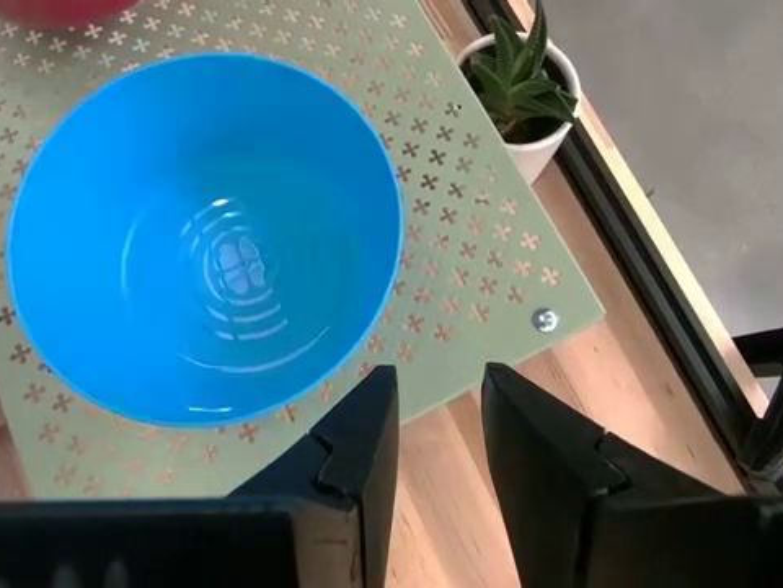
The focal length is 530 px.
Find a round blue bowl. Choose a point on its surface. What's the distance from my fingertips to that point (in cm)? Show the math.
Where the fingertips would meet: pixel (446, 387), depth ≈ 10.9 cm
Round blue bowl: pixel (204, 237), depth ≈ 20.4 cm
Forward = object depth - fingertip depth = 20.4 - 10.9 = 9.5 cm
Right of the fingertips ≈ -8.4 cm
Down from the fingertips ≈ -4.1 cm
Straight-line distance = √(forward² + right² + down²) = √(9.5² + (-8.4)² + (-4.1)²) = 13.3 cm
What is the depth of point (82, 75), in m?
0.22
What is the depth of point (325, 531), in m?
0.04
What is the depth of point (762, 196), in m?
1.26
